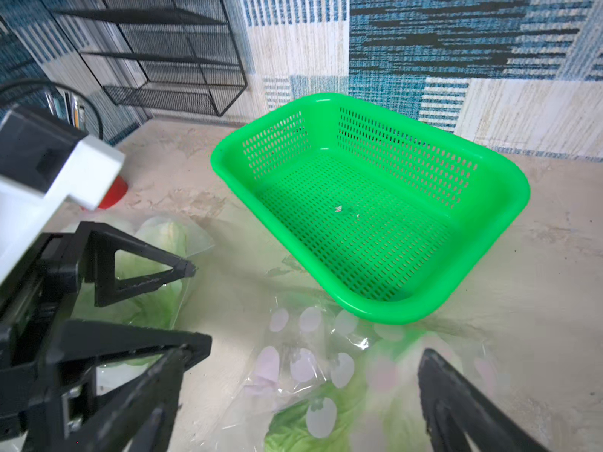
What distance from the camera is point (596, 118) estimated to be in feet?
1.31

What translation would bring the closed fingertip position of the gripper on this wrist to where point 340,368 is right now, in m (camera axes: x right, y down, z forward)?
(0.033, 0.064, 0.122)

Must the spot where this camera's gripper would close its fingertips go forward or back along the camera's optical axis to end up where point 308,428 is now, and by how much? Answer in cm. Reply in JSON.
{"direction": "forward", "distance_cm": 9.3}

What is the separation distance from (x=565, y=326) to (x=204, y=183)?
57.1 cm

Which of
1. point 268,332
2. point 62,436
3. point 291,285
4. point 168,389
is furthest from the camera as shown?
point 291,285

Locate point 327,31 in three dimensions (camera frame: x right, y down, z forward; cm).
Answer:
(4.7, -33.4, 46.4)

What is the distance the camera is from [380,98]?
1.668 ft

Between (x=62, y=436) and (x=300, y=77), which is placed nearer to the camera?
(x=62, y=436)

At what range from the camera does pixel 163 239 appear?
0.33m

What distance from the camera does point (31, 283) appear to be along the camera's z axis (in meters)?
0.14

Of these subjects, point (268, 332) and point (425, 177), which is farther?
point (425, 177)

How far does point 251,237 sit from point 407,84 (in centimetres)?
38.8

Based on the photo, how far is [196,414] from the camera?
268mm

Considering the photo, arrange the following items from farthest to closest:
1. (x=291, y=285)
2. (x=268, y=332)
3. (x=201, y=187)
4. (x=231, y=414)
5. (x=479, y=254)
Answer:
(x=201, y=187) → (x=291, y=285) → (x=268, y=332) → (x=231, y=414) → (x=479, y=254)

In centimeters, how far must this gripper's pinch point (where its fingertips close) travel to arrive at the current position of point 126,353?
10.1

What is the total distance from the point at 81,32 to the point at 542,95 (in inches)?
38.80

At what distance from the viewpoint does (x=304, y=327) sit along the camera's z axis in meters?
0.26

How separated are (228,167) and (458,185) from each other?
34.3cm

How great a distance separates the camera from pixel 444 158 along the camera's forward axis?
13.88 inches

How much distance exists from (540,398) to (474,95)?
16.69 inches

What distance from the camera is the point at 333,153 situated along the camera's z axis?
514mm

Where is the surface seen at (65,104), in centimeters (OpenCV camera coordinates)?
(-43.6, -20.8, 46.4)

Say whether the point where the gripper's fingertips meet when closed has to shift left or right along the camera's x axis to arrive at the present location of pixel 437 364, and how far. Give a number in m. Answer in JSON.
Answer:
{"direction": "right", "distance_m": 0.046}

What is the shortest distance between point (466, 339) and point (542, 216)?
8.99 inches

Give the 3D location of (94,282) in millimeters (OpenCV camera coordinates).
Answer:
(-173, 44, 212)

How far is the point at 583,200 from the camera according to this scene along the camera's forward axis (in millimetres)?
374
